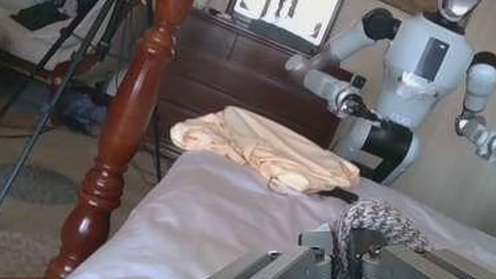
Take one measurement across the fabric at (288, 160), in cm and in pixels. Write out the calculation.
True size ≈ 47.2 cm
Edges: (191, 119), (350, 187)
Apparent size = √((350 − 191)² + (187 − 119)²) = 173 px
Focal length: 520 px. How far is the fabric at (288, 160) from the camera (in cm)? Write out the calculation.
Depth = focal length × true size ÷ apparent size = 520 × 47.2 ÷ 173 = 141.9 cm
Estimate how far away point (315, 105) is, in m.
3.161
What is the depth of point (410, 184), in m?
3.754
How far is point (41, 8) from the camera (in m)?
3.088
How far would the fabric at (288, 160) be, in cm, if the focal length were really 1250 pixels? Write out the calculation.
Depth = focal length × true size ÷ apparent size = 1250 × 47.2 ÷ 173 = 341.0 cm
